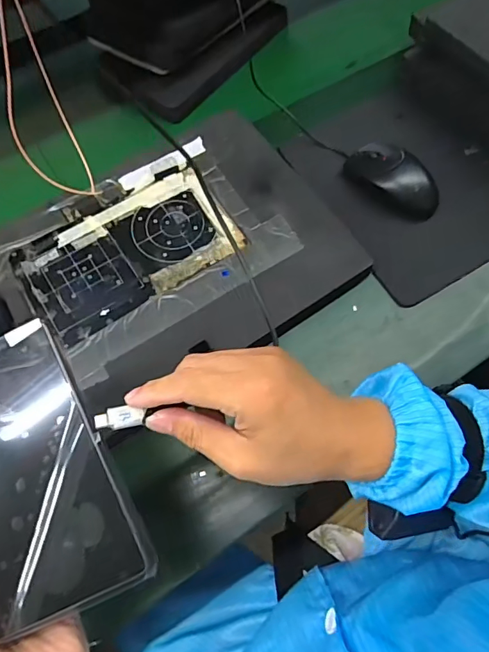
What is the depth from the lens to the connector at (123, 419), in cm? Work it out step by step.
Edges: (94, 422), (146, 412)
True size parallel to the image plane ≈ 3.3 cm
Apparent size = √((146 − 94)² + (422 − 412)²) = 53 px
Focal length ≈ 450 px
Distance from the camera = focal length × true size ÷ apparent size = 450 × 3.3 ÷ 53 = 28.0 cm
